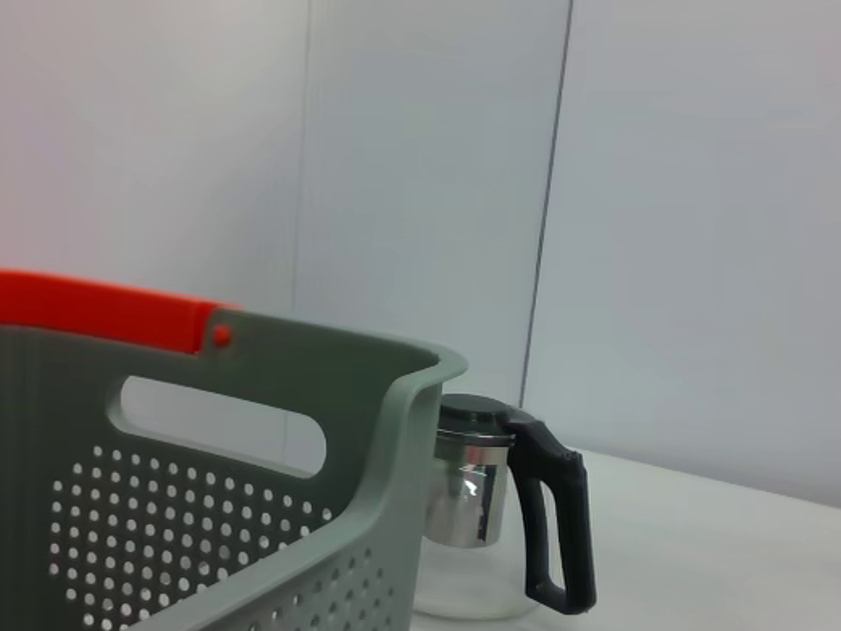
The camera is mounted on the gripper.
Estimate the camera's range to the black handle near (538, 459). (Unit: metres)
about 0.550 metres
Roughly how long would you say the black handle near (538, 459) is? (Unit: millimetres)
about 109 millimetres
